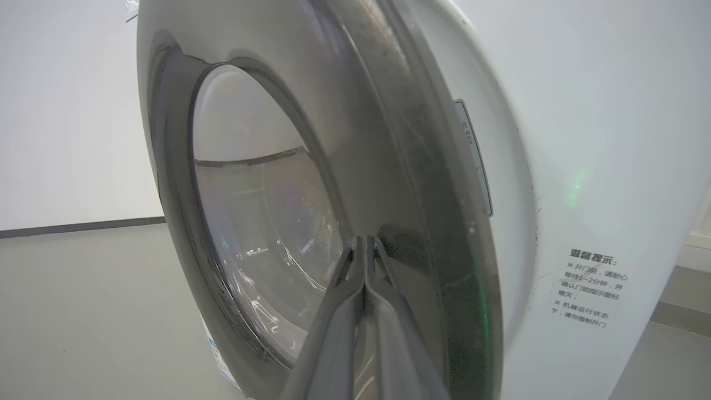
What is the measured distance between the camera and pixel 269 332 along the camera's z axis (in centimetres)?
33.8

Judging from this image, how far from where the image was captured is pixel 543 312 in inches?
6.56

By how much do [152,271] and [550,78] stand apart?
4.139 feet

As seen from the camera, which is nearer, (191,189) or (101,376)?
(191,189)

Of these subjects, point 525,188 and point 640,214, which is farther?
point 525,188

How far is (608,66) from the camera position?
0.371 ft

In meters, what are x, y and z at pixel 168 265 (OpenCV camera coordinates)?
(-0.724, 0.258, 1.037)

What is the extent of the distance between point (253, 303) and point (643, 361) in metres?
0.880

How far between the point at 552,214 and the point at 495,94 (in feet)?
0.245

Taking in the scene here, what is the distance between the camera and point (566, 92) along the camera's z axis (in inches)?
4.91

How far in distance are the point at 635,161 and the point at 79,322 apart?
1208 mm

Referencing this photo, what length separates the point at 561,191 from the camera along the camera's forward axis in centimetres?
14.1

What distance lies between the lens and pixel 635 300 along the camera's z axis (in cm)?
13.0

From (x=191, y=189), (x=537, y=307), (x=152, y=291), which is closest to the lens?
(x=537, y=307)

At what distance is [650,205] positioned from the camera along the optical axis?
0.119 m

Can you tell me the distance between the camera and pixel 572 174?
0.134 m

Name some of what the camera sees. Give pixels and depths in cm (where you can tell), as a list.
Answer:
- white washing machine [583,139]: 12.7 cm
- door [388,166]

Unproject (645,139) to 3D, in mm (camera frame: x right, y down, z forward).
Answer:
(128, -26, 113)
